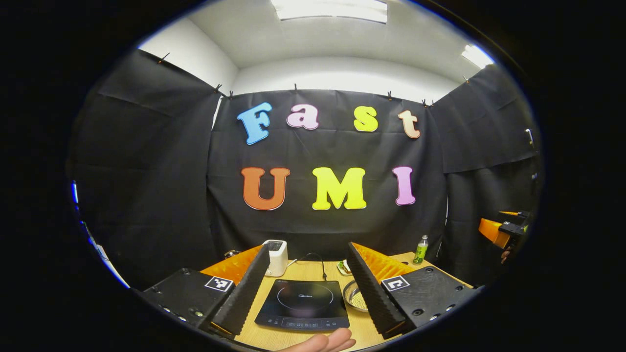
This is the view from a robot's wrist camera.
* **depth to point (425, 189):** 94.9 cm.
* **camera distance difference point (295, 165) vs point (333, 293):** 57.4 cm.
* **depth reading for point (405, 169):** 97.6 cm.
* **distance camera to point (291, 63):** 151.5 cm.
